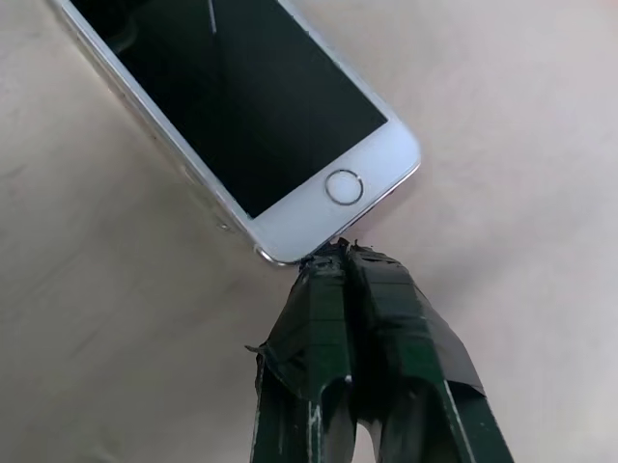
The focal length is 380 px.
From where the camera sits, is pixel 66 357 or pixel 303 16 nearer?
pixel 66 357

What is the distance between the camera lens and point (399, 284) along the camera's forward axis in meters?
0.071

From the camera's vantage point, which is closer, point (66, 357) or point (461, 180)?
point (66, 357)

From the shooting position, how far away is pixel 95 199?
0.104 meters

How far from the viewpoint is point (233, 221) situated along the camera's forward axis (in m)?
0.101

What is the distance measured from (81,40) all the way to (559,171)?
6.28 inches

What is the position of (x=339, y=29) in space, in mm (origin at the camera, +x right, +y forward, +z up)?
(11, 123, 66)

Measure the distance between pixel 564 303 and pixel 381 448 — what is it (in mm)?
88

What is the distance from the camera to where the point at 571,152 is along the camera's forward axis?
135 millimetres

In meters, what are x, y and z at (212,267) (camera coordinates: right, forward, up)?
(-0.024, 0.101, -0.010)

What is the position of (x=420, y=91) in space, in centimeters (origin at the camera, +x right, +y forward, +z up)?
(3.9, 12.6, 4.7)

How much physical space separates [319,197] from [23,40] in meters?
0.096

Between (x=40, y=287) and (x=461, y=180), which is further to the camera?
(x=461, y=180)

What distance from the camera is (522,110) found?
135 millimetres

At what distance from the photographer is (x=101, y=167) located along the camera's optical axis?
0.347 ft

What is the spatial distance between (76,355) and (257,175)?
64mm

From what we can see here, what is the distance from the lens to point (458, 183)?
0.121 m

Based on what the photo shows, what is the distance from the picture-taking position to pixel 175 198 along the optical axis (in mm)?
105

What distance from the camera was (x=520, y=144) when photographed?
13.1 cm

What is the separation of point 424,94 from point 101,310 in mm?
117

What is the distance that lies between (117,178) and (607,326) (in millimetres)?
157
